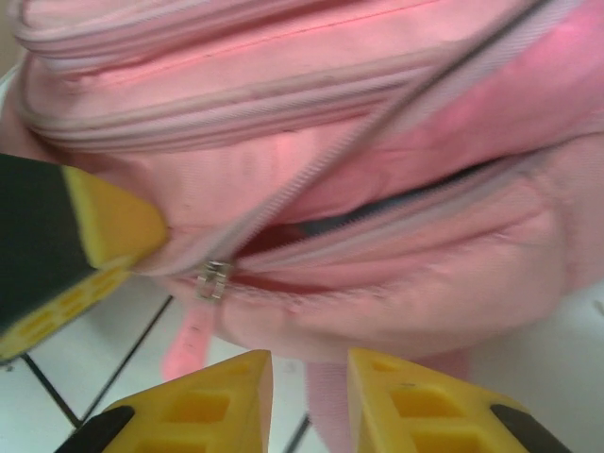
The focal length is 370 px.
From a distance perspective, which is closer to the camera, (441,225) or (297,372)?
(441,225)

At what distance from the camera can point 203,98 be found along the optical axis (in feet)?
0.401

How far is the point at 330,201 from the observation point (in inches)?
4.45

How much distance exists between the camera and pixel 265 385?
8.3 centimetres

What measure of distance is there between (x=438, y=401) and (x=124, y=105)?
0.441 ft

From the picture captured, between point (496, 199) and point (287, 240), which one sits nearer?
point (496, 199)

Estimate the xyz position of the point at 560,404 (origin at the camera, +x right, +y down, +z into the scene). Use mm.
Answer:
(90, 61, 129)

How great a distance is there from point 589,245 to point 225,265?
10.9 centimetres

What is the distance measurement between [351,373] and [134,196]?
0.321 ft

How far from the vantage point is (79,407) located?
0.630 ft

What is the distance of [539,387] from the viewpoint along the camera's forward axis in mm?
133

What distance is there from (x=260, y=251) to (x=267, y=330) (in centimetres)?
2.6

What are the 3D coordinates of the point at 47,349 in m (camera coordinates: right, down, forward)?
(-0.149, 0.070, 0.217)

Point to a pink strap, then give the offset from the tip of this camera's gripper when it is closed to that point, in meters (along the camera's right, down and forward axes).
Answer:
(325,405), offset (0.007, 0.037, 0.058)

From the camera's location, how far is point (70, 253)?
10.6cm

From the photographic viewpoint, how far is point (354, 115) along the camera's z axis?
11.6 cm

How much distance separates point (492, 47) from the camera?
9.3cm

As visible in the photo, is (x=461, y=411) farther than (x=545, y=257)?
No
